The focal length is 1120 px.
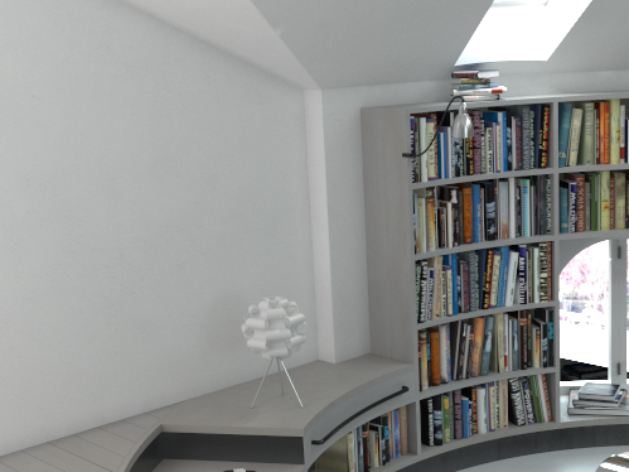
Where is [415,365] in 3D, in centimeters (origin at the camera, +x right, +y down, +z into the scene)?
(54, 70, 599)

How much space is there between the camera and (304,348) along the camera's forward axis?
6.08 metres

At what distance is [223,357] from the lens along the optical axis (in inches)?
225

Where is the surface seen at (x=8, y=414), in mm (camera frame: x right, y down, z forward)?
(-1351, 788, 4934)

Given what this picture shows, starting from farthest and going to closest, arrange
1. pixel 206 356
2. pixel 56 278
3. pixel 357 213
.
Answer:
pixel 357 213 → pixel 206 356 → pixel 56 278

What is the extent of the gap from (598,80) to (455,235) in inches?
52.0

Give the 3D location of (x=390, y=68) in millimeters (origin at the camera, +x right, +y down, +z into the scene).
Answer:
(402, -883, 5944)

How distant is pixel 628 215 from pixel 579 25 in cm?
113

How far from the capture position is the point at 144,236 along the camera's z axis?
5326 millimetres

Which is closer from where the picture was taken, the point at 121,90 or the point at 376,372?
the point at 121,90

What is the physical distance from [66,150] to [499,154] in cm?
240

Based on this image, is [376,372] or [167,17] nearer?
[167,17]

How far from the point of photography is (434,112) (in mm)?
6117

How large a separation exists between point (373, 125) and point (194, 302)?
4.43ft

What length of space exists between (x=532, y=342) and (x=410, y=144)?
1.47 m

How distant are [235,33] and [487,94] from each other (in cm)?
159

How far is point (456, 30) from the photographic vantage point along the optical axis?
5.82m

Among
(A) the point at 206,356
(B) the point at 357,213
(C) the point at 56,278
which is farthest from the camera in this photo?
(B) the point at 357,213

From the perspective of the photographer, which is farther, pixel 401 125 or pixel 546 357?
pixel 546 357

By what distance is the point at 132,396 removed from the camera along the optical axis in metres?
5.36

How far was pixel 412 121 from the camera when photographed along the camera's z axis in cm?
582

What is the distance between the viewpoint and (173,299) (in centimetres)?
547

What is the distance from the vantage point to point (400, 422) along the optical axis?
6.06 metres
